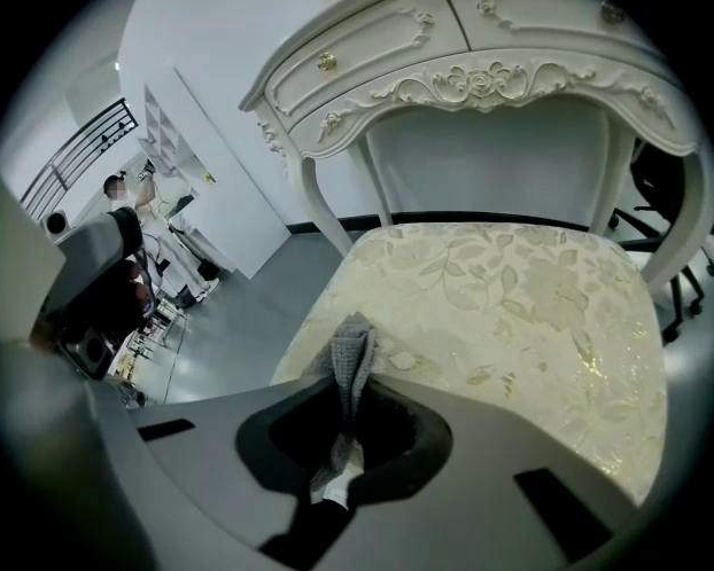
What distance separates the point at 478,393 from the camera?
7.6 cm

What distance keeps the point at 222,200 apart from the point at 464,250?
5.035 feet

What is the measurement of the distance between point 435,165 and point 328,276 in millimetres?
759

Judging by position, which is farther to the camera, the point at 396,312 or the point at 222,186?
the point at 222,186

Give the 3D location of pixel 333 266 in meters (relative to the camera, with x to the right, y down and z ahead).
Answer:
(-0.141, -0.113, 1.019)

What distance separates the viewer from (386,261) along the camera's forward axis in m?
0.171

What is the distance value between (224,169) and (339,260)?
115.2cm

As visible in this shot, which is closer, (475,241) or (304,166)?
(475,241)

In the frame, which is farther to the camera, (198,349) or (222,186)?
(198,349)

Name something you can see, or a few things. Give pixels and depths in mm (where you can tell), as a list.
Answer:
- grey cloth [354,345]
- cushioned seat [505,302]: 99 mm
- white carved dressing table [482,72]

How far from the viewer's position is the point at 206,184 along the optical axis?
1.143m

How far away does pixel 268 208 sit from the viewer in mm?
1312

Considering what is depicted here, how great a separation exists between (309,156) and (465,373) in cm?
47.4

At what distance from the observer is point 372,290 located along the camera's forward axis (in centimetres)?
15.5

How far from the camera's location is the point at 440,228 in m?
0.171

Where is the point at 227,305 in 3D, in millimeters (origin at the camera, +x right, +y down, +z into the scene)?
(-1120, 174, 1283)

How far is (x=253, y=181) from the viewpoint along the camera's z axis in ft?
3.778

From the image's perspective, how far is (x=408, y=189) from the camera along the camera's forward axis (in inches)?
28.74
